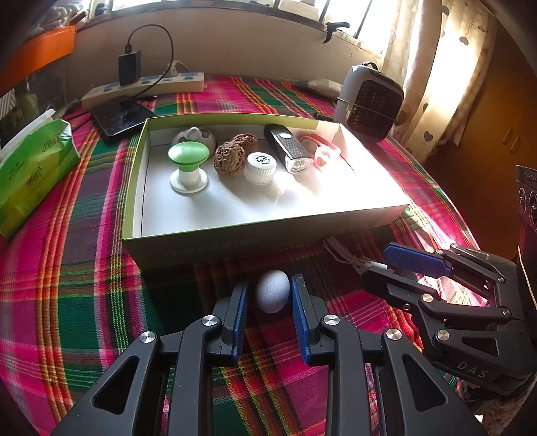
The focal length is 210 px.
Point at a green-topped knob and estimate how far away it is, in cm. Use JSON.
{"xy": [188, 156], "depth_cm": 13.9}
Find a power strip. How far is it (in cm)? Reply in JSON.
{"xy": [179, 85], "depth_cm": 28.0}
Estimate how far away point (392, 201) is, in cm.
19.1
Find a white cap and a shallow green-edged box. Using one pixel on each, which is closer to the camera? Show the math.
White cap: pixel (260, 168), depth ≈ 16.8 cm
Shallow green-edged box: pixel (235, 248), depth ≈ 12.6 cm
Comparison: 12.6 < 16.8
Answer: shallow green-edged box
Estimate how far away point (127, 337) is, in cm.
8.8
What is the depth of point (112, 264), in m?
0.110
